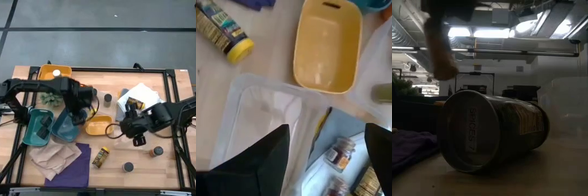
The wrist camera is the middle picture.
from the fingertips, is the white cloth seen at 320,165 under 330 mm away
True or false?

True.

